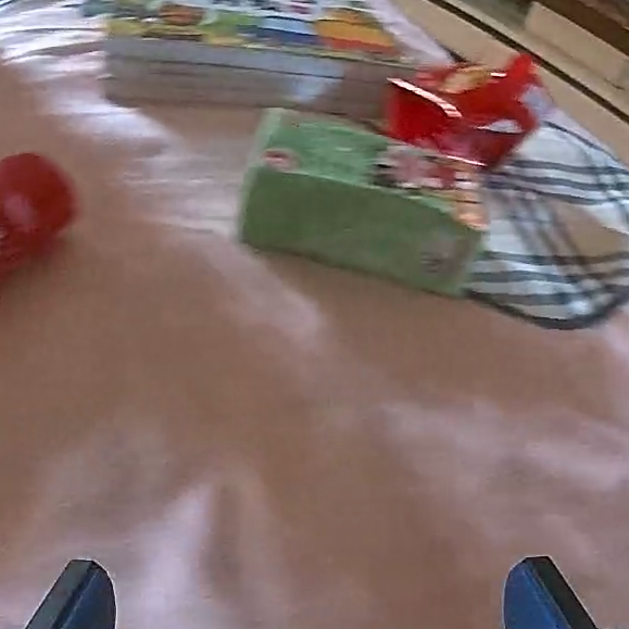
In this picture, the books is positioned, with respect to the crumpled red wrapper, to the left.
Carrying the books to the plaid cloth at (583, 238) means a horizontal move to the right in the frame.
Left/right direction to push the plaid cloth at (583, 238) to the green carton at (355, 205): left.
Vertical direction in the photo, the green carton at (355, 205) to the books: up.
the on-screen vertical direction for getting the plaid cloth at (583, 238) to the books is up
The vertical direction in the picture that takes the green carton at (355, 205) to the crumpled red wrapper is up.
